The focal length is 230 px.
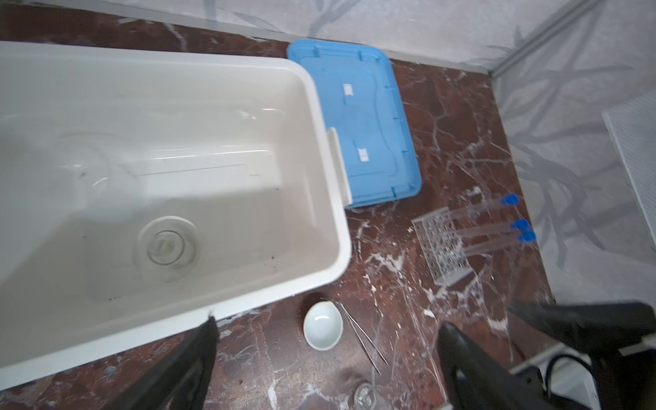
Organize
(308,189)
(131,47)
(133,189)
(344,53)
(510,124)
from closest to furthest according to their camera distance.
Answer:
1. (308,189)
2. (133,189)
3. (131,47)
4. (344,53)
5. (510,124)

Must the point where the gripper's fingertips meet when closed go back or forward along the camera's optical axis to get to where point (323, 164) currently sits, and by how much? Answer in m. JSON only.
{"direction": "forward", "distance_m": 0.158}

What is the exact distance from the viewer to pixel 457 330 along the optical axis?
83 millimetres

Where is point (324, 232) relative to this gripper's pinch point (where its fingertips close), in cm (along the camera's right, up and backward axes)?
(-0.1, 2.0, -17.4)

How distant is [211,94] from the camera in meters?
0.27

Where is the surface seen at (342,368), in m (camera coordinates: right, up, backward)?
(0.027, -0.257, -0.384)

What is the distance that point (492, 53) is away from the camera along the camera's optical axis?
67.4 centimetres

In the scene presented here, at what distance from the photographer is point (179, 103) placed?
10.59 inches

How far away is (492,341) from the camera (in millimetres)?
499

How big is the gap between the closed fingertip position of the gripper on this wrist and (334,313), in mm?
308

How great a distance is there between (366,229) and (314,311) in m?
0.17

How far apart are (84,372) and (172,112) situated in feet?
1.04

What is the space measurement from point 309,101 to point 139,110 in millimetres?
195

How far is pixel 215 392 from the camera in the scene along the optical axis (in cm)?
32.0

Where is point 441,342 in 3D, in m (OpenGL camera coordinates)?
(0.046, -0.051, -0.091)

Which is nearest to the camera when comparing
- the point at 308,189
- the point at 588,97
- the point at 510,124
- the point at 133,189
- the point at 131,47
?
the point at 308,189

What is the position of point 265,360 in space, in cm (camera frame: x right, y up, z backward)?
(-9.3, -22.3, -34.9)

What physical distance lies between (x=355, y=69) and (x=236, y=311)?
50.7 cm

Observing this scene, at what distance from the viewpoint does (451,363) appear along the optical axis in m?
0.08

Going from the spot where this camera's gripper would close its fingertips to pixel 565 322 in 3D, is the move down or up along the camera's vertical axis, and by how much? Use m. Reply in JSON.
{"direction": "down", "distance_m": 0.042}

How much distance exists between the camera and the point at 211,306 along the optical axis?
0.633ft

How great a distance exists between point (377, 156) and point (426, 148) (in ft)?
0.49

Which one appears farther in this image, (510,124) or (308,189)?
(510,124)

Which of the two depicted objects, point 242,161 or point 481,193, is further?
point 481,193

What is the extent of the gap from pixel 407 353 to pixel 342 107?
18.42 inches

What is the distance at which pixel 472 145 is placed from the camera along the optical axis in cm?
60.9
